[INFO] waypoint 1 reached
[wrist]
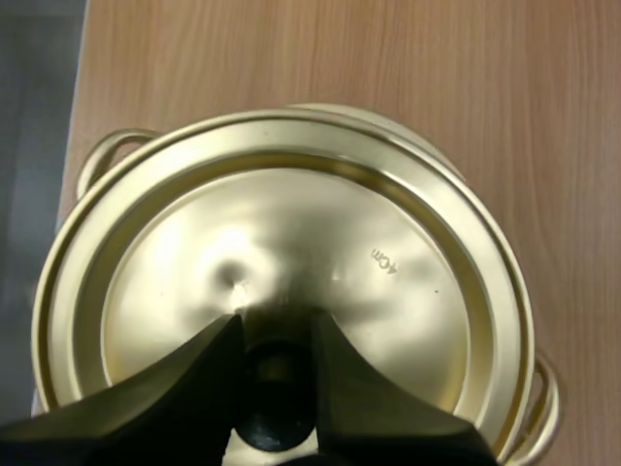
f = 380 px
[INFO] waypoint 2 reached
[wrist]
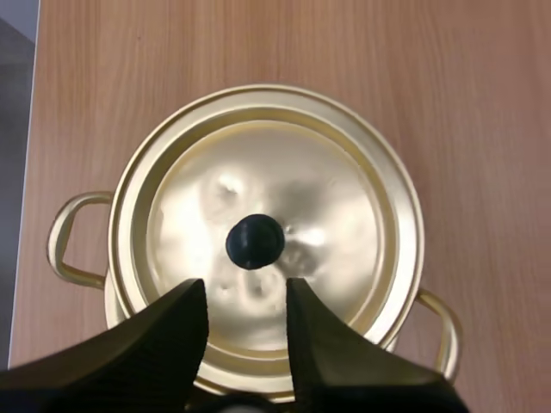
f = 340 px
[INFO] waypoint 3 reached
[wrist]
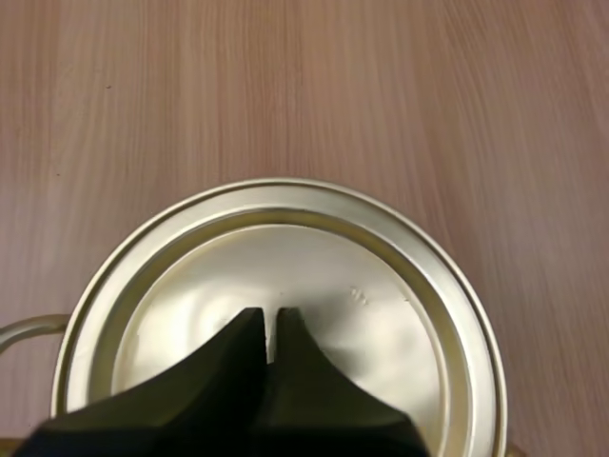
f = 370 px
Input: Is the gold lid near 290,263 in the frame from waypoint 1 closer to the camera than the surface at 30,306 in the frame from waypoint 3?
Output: Yes
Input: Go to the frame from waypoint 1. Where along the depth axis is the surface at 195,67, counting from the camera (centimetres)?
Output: Approx. 25.8 centimetres
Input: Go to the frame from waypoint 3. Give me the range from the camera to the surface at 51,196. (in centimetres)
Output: Approx. 23.3 centimetres
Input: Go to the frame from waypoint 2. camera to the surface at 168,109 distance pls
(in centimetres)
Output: Approx. 27.7 centimetres
